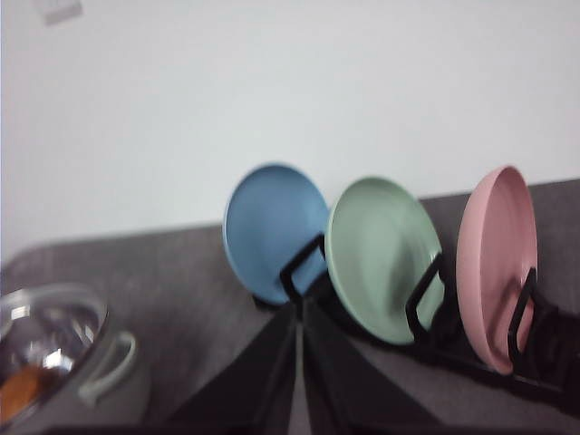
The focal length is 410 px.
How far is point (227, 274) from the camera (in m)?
0.717
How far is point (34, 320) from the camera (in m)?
0.510
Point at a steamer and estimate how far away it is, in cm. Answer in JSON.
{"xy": [63, 359], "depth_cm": 52.2}
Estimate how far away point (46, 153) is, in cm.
92.1
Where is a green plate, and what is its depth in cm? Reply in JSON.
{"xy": [381, 259], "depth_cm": 50.5}
